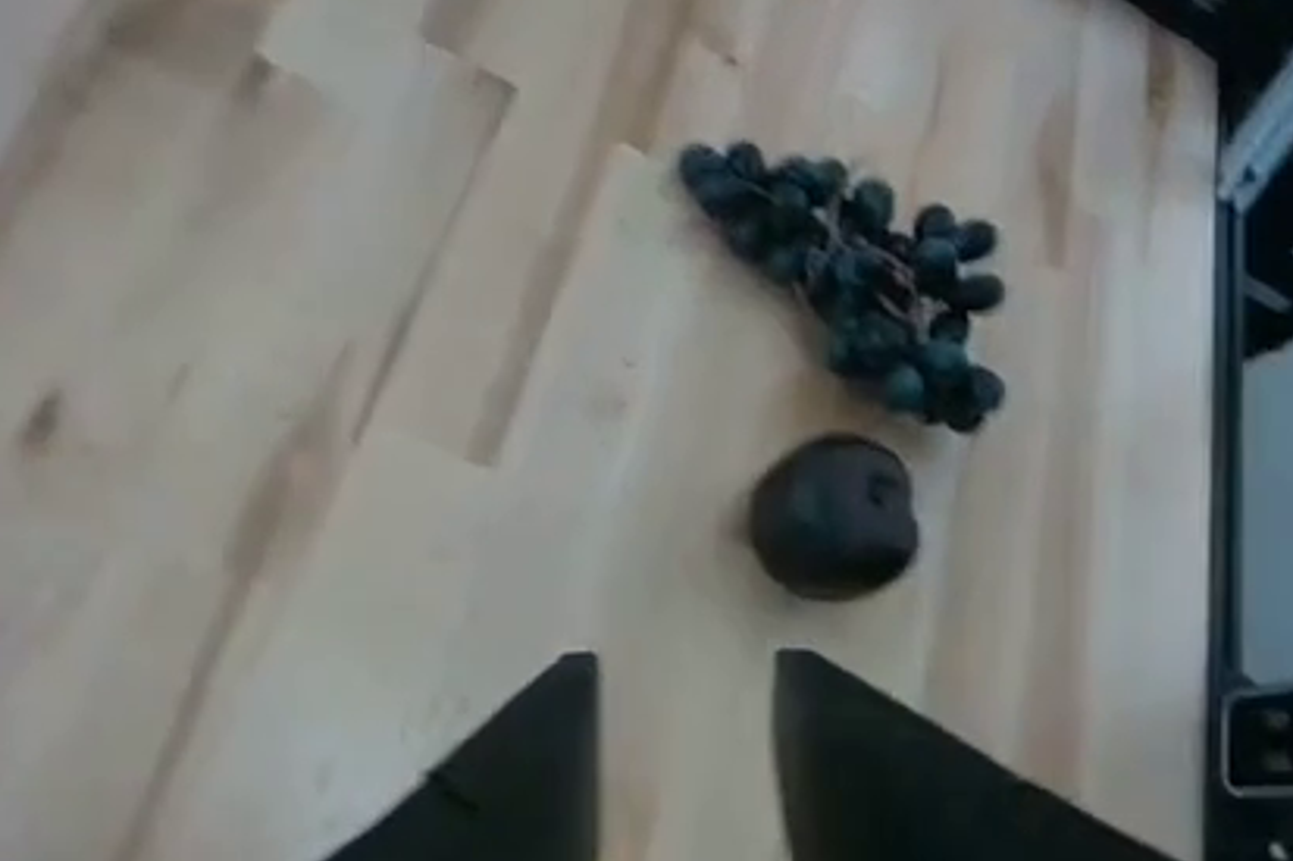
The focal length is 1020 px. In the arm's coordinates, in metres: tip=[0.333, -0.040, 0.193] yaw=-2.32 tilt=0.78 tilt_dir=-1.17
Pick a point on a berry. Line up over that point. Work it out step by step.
Berry: at (978, 236)
Going straight down, the gripper lands at: (372, 807)
Error right in the picture ~ 0.204 m
Error up in the picture ~ 0.211 m
Picture right, in the arm's axes = (cos(yaw), sin(yaw)) = (cos(-2.32), sin(-2.32)) = (-0.681, -0.732)
Picture up, in the arm's axes = (-sin(yaw), cos(yaw)) = (0.732, -0.681)
Move = error right * picture right + error up * picture up = 0.204 * (-0.681, -0.732) + 0.211 * (0.732, -0.681) = (0.016, -0.293) m
Goal = tip + move = (0.333, -0.040) + (0.016, -0.293) = (0.349, -0.333) m
Distance to move = sqrt(0.016**2 + (-0.293)**2) = 0.293 m
Already lined up (within 0.02 m)? 0.293 >= 0.02, so no
